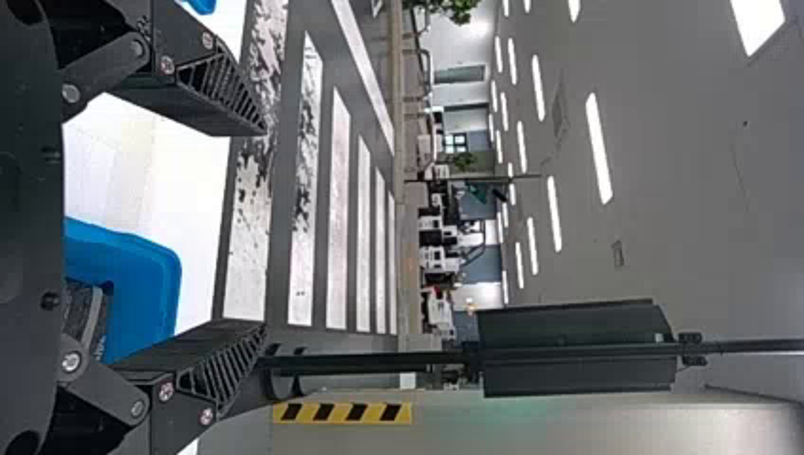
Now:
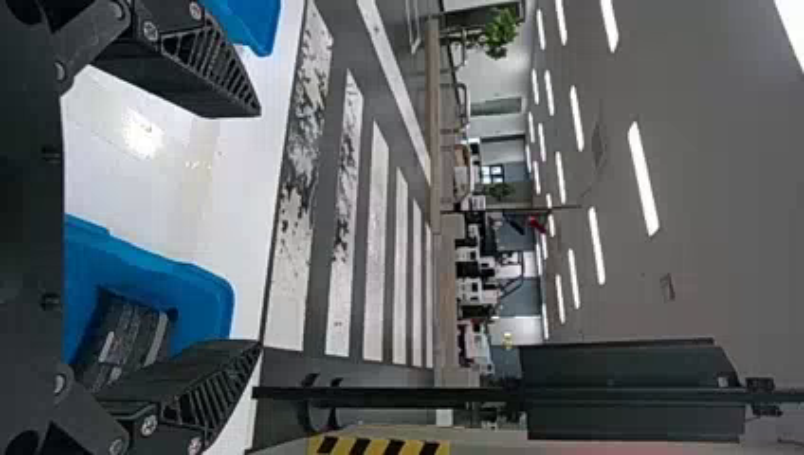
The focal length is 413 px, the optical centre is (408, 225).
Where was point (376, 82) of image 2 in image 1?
[336, 46]
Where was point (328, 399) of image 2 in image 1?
[291, 367]
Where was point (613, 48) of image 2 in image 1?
[574, 17]
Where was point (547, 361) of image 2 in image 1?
[502, 323]
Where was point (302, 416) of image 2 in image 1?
[265, 384]
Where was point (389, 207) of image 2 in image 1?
[351, 176]
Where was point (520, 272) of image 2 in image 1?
[482, 240]
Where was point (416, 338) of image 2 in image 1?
[379, 306]
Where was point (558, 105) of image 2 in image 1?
[520, 74]
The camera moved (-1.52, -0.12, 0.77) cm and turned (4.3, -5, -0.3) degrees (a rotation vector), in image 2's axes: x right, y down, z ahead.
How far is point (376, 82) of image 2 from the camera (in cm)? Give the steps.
Match in image 1: (336, 46)
Lens distortion: small
With the camera's turn undone = (336, 46) rotated by (-4.3, 5, 0.3) degrees = (375, 83)
Parallax in x = 375 - 376 = -1 px, too small to triangulate
Estimated depth ≈ 428.4 cm
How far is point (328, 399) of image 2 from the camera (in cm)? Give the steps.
Match in image 1: (291, 367)
Lens distortion: small
With the camera's turn undone = (291, 367) rotated by (-4.3, 5, 0.3) degrees = (325, 399)
Parallax in x = 325 - 328 = -3 px, too small to triangulate
Estimated depth ≈ 160.9 cm
